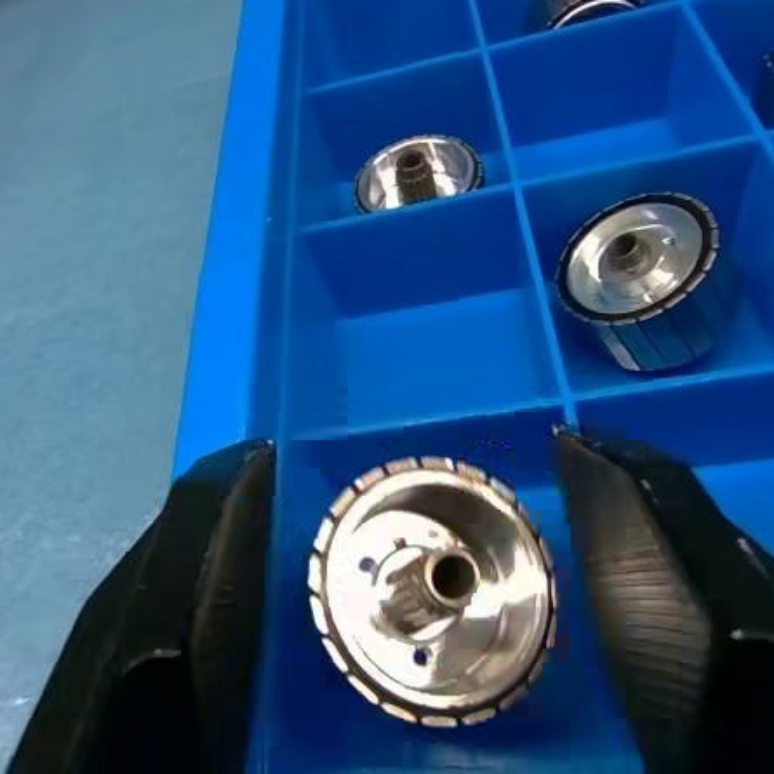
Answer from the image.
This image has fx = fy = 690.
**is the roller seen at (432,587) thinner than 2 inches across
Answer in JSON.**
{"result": true}

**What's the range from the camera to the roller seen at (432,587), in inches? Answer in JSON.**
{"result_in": 4.2}

